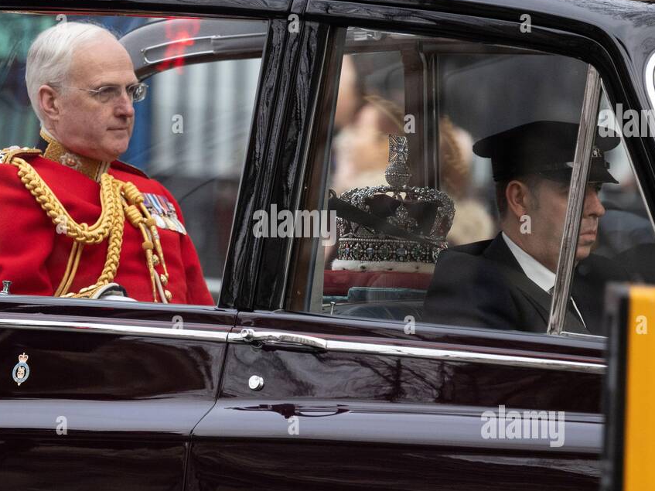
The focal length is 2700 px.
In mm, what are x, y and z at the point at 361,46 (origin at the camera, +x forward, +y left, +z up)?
(5809, -73, 429)

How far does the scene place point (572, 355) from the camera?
17.8ft

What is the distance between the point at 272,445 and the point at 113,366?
45 centimetres

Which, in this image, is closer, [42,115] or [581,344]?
[581,344]

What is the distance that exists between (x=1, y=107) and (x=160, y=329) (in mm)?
1076

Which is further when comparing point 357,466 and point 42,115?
point 42,115

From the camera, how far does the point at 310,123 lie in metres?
5.77

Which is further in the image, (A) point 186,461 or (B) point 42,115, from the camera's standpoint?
(B) point 42,115

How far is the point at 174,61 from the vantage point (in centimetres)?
694

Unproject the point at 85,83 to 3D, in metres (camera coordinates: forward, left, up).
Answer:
(6.55, 0.59, 0.39)

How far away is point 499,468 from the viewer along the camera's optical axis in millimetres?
5272

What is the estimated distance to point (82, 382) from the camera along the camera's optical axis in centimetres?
566

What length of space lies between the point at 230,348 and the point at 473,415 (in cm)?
55

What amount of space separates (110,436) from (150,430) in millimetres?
85

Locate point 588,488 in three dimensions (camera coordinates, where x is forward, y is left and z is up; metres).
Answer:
(5.21, -0.50, -0.47)

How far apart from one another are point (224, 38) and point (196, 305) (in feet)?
2.73

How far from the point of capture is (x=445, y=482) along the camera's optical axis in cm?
530

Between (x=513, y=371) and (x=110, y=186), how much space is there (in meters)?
1.59

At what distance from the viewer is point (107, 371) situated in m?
5.66

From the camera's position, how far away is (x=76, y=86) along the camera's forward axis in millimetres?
6550

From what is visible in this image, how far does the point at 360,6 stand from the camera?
225 inches
